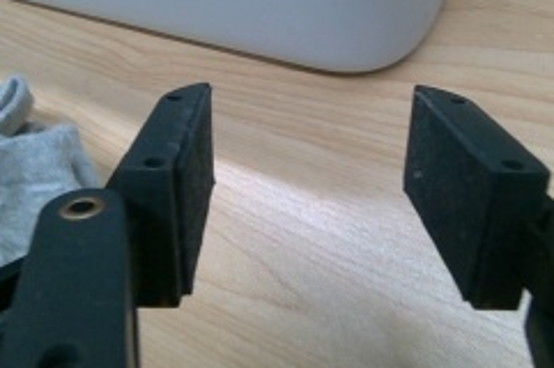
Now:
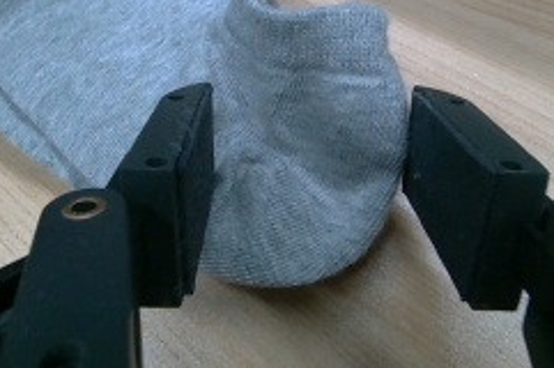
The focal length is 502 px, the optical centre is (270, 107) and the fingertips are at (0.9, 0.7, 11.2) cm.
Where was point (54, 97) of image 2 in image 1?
out of view
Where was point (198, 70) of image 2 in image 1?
out of view
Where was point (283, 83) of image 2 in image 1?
[2, 197]
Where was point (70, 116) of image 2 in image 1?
out of view
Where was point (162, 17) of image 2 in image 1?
out of view
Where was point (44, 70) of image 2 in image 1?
out of view
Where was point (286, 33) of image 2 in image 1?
out of view
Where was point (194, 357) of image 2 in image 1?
out of view
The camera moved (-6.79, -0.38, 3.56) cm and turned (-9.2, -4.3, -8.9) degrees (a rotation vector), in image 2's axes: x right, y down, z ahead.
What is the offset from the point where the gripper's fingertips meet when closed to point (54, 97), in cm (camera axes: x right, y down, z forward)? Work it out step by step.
Same point in image 1: out of view, so can't triangulate
Depth by eye ≈ 12.8 cm
Right of the camera = (x - centre x) · depth / focal length = (54 - 270) · 12.8 / 502 = -5.5 cm
Down from the camera = (y - centre y) · depth / focal length = (97 - 107) · 12.8 / 502 = -0.3 cm
Offset = (right, down, depth) - fingertips = (-5.5, -0.3, 12.8) - (0.9, 0.7, 11.2) = (-6.4, -1.0, 1.6) cm
Between the fingers? no
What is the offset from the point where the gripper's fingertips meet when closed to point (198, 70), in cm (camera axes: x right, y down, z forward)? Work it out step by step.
Same point in image 1: out of view, so can't triangulate
Depth by eye ≈ 12.1 cm
Right of the camera = (x - centre x) · depth / focal length = (198 - 270) · 12.1 / 502 = -1.7 cm
Down from the camera = (y - centre y) · depth / focal length = (70 - 107) · 12.1 / 502 = -0.9 cm
Offset = (right, down, depth) - fingertips = (-1.7, -0.9, 12.1) - (0.9, 0.7, 11.2) = (-2.6, -1.6, 0.9) cm
Between the fingers? maybe
